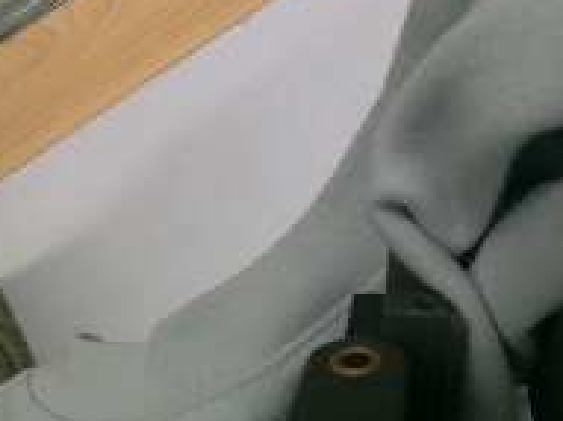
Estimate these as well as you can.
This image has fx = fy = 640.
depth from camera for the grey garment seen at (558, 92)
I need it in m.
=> 0.07 m
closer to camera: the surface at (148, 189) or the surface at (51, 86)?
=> the surface at (148, 189)
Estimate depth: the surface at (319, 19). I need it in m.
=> 0.37 m
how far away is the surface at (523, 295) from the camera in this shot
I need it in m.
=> 0.08 m
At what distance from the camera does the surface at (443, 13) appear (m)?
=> 0.09 m
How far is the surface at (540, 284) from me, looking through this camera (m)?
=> 0.08 m
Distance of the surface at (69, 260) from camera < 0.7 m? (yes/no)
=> yes
